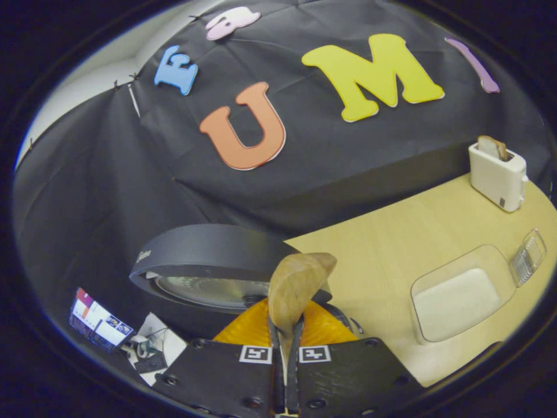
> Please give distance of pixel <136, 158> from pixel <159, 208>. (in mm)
Pixel <136, 158> and pixel <159, 208> sit about 292 mm from each other.
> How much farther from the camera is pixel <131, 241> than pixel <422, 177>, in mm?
Pixel <131, 241> is farther from the camera than pixel <422, 177> by 82 mm.
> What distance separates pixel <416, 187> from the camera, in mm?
The distance from the camera to pixel <416, 187> is 548 mm.
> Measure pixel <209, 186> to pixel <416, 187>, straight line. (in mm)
Between pixel <209, 186> and pixel <416, 187>, the distance is 826 mm.
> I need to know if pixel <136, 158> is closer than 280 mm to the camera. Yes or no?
No.
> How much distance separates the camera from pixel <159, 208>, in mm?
The distance between the camera and pixel <159, 208> comes out to 716 mm.
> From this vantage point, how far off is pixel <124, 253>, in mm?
From the lens, pixel <124, 253> is about 575 mm away.
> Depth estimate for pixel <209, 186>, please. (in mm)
Pixel <209, 186> appears at a camera distance of 791 mm.
